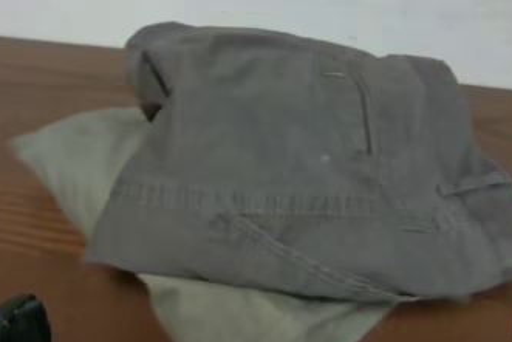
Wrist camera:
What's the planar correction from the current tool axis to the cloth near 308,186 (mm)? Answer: 11 millimeters right / 61 millimeters down
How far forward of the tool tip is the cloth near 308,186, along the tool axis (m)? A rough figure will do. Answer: 0.15 meters
